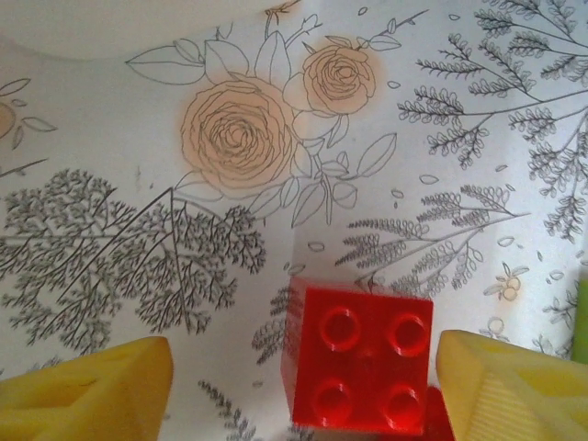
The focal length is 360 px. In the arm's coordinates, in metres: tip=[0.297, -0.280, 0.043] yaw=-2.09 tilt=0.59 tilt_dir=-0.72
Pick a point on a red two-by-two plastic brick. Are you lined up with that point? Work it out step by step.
Red two-by-two plastic brick: pixel (358, 368)
Spot straight below the gripper: (304, 352)
Error right in the picture ≈ 0.012 m
Error up in the picture ≈ -0.003 m
Picture right, in the arm's axes = (cos(yaw), sin(yaw)) = (cos(-2.09), sin(-2.09)) = (-0.496, -0.868)
Picture up, in the arm's axes = (-sin(yaw), cos(yaw)) = (0.868, -0.496)
Move = error right × picture right + error up × picture up = 0.012 × (-0.496, -0.868) + (-0.003) × (0.868, -0.496) = (-0.009, -0.009) m
Target = tip + move = (0.297, -0.280) + (-0.009, -0.009) = (0.288, -0.289) m
Length of the move = √((-0.009)² + (-0.009)²) = 0.013 m
Lined up (within 0.02 m)? 0.013 < 0.02, so yes
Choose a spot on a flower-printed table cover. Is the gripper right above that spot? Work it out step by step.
Flower-printed table cover: pixel (231, 138)
Spot straight below the gripper: (304, 352)
Error right in the picture ≈ -0.020 m
Error up in the picture ≈ 0.066 m
Picture right, in the arm's axes = (cos(yaw), sin(yaw)) = (cos(-2.09), sin(-2.09)) = (-0.496, -0.868)
Picture up, in the arm's axes = (-sin(yaw), cos(yaw)) = (0.868, -0.496)
Move = error right × picture right + error up × picture up = -0.020 × (-0.496, -0.868) + 0.066 × (0.868, -0.496) = (0.067, -0.015) m
Target = tip + move = (0.297, -0.280) + (0.067, -0.015) = (0.364, -0.295) m
Length of the move = √(0.067² + (-0.015)²) = 0.069 m
Lined up (within 0.02 m)? 0.069 ≥ 0.02, so no
